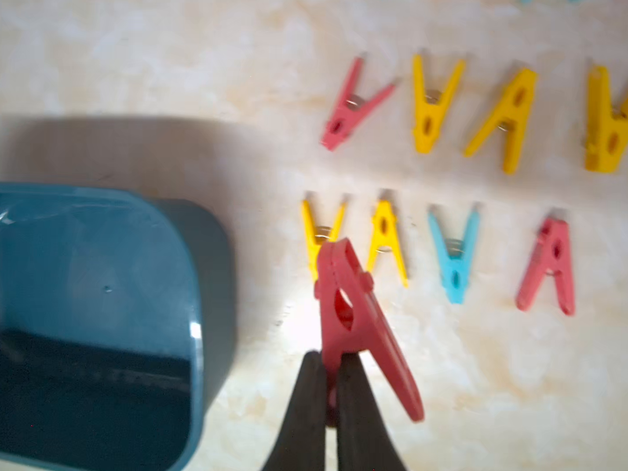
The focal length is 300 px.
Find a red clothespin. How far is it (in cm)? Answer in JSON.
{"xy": [356, 328], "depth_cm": 8.0}
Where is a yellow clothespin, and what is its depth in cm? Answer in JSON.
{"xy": [611, 123], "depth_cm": 16.7}
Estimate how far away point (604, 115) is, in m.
0.168
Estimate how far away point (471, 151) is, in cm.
18.7
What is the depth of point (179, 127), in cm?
22.1
